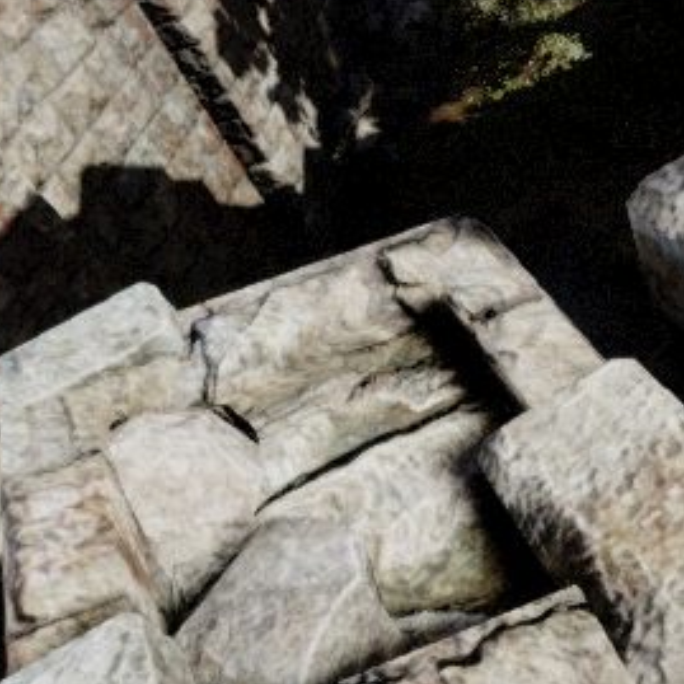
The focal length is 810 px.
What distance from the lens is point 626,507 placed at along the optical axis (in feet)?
5.08

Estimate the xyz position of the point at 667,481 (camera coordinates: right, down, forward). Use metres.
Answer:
(0.63, 0.27, 1.55)

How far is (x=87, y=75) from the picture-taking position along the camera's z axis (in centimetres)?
784

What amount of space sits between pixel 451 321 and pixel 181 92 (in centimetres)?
772

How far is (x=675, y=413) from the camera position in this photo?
164 cm

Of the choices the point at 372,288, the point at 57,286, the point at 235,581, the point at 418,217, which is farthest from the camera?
the point at 418,217

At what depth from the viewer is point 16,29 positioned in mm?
7115

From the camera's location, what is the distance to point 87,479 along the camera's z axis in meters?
1.80

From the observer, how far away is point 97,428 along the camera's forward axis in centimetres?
192

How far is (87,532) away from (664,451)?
1.16 m

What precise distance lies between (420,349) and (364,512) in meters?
0.50

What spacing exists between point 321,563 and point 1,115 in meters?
6.40

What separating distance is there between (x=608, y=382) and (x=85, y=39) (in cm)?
744

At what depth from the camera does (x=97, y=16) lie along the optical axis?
8.01 m

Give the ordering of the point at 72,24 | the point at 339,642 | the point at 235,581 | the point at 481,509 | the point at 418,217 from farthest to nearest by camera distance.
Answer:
the point at 418,217 > the point at 72,24 > the point at 481,509 > the point at 235,581 > the point at 339,642

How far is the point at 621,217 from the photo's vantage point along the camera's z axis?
922 cm

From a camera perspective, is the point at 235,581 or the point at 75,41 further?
the point at 75,41

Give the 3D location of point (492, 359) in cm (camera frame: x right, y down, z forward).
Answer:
(37, 4, 197)

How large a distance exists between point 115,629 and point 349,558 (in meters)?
0.44

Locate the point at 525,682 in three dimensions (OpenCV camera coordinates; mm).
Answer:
(312, 565, 1383)

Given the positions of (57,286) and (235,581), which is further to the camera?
(57,286)

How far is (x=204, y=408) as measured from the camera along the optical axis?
6.78 feet

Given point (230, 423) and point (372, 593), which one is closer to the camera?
point (372, 593)
